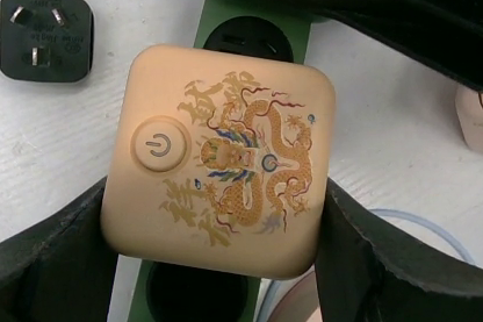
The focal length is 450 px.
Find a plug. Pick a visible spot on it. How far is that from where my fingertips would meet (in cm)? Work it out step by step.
Where the fingertips would meet: at (219, 182), depth: about 14.8 cm
Plug: at (47, 28), depth: about 17.0 cm
Ahead = object depth - fingertip depth = 17.0 - 14.8 = 2.2 cm
Right of the fingertips: about -6.6 cm
Down from the fingertips: about -5.4 cm
Straight-line distance = sqrt(ahead^2 + right^2 + down^2) = sqrt(2.2^2 + (-6.6)^2 + (-5.4)^2) = 8.8 cm
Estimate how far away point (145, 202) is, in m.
0.112
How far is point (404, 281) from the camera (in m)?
0.068
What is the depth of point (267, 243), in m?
0.111
